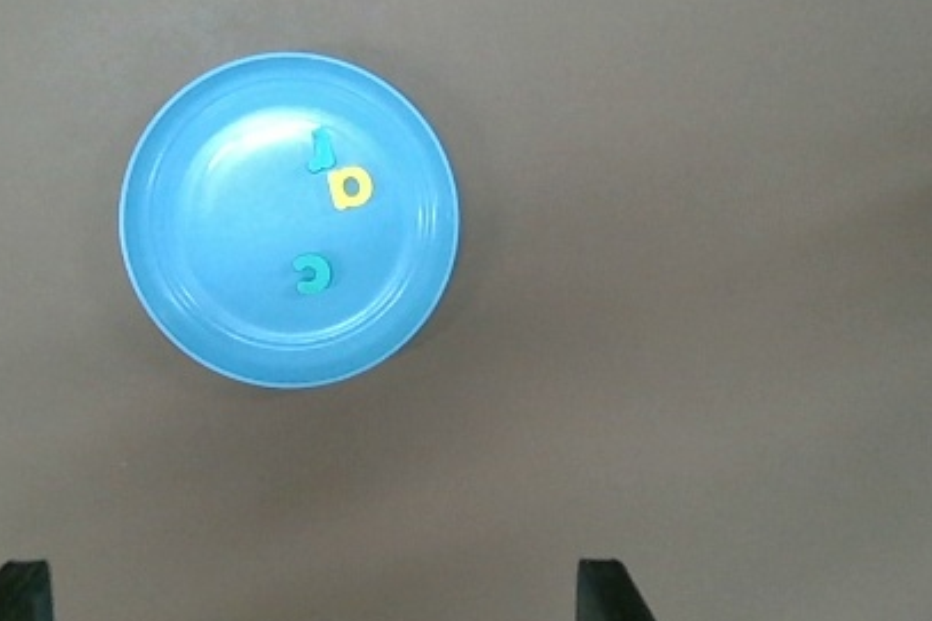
How far forward until the jaws are level with the blue plate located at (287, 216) in centimeters?
37.9
For a straight-on approach to the blue plate, what lateral and vertical repositioning does the gripper need first in centimeters?
left: 4.2 and up: 4.6
